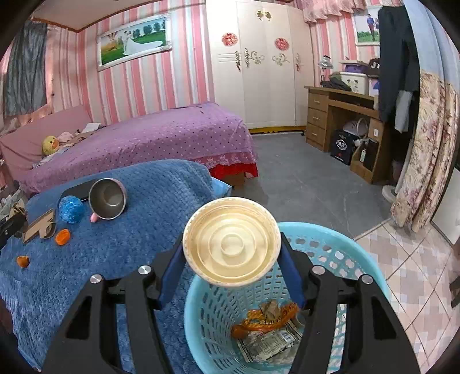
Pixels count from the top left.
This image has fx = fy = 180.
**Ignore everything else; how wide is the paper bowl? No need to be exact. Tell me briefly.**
6 centimeters wide.

